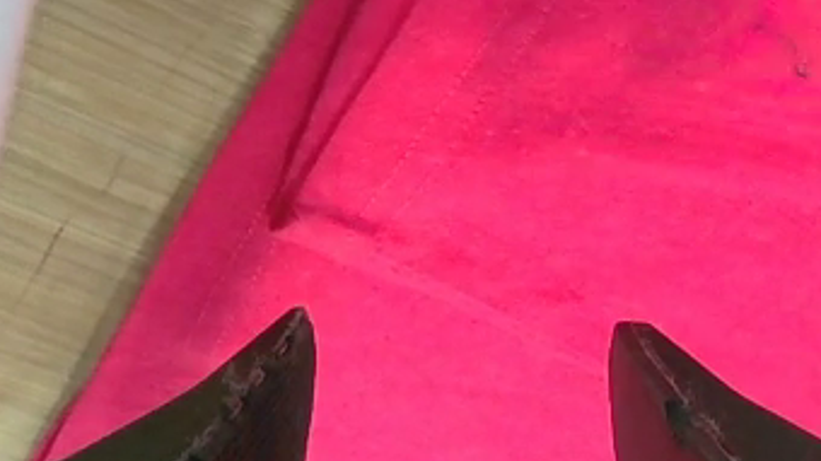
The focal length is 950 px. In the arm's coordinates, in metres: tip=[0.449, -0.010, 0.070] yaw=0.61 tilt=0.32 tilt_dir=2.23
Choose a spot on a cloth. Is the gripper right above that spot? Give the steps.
Cloth: pixel (754, 73)
Where the gripper would land: (475, 176)
Error right in the picture ≈ 0.052 m
Error up in the picture ≈ 0.024 m
Picture right, in the arm's axes = (cos(yaw), sin(yaw)) = (cos(0.61), sin(0.61)) = (0.820, 0.573)
Picture up, in the arm's axes = (-sin(yaw), cos(yaw)) = (-0.573, 0.820)
Move = error right * picture right + error up * picture up = 0.052 * (0.820, 0.573) + 0.024 * (-0.573, 0.820) = (0.029, 0.049) m
Goal = tip + move = (0.449, -0.010) + (0.029, 0.049) = (0.478, 0.039) m
Length of the move = sqrt(0.029^2 + 0.049^2) = 0.057 m
Lined up (within 0.02 m)? 0.057 >= 0.02, so no
